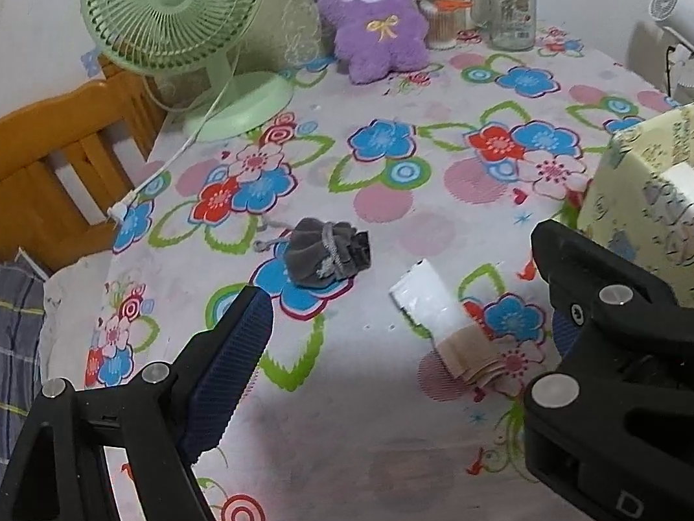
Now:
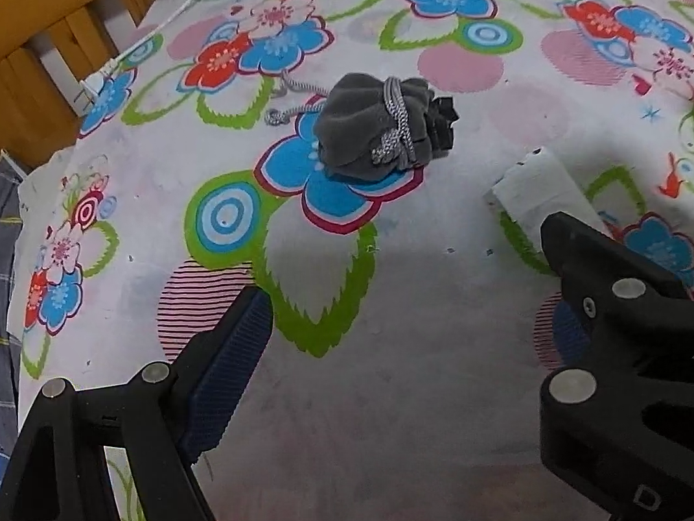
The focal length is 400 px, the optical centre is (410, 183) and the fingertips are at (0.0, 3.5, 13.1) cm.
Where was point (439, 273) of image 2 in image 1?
[361, 341]
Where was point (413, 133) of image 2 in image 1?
[341, 258]
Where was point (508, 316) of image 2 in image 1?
[402, 364]
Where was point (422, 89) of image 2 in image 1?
[346, 229]
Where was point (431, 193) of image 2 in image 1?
[358, 293]
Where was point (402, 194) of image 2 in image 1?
[340, 295]
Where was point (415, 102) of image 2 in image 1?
[341, 239]
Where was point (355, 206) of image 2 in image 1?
[312, 303]
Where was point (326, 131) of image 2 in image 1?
[290, 259]
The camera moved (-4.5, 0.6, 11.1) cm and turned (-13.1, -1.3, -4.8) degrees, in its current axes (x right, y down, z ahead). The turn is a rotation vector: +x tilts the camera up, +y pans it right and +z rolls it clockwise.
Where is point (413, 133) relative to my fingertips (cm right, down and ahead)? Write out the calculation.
In image 1: (341, 258)
Lens distortion: small
Without the rotation = (341, 258) rotated by (13.1, 1.3, 4.8) degrees = (349, 160)
Disparity in x = 349 - 413 = -64 px
Pixels from centre = 349 - 410 = -61 px
Depth = (focal length × move right - pixels from centre × move ahead) / disparity = (400 × (-4.5) - (-61) × 11.1) / (-64) = (-1800 - (-677.1)) / (-64) = -1122.9 / (-64) = 17.5 cm
Right of the camera = (x - centre x) × depth / focal length = (413 - 410) × 17.5 / 400 = 0.1 cm
Down from the camera = (y - centre y) × depth / focal length = (133 - 183) × 17.5 / 400 = -2.2 cm
Offset = (right, down, depth) - fingertips = (0.1, -2.2, 17.5) - (0.0, 3.5, 13.1) = (0.1, -5.7, 4.4) cm
Would the fingertips close on that exact spot? no
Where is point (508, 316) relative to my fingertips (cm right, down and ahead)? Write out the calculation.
In image 1: (402, 364)
Lens distortion: too large to triangulate
Depth by eye ≈ 14.7 cm
Right of the camera ≈ 3.8 cm
Down from the camera ≈ 5.2 cm
Offset = (right, down, depth) - fingertips = (3.8, 5.2, 14.7) - (0.0, 3.5, 13.1) = (3.8, 1.7, 1.6) cm
Would the fingertips close on that exact spot? no
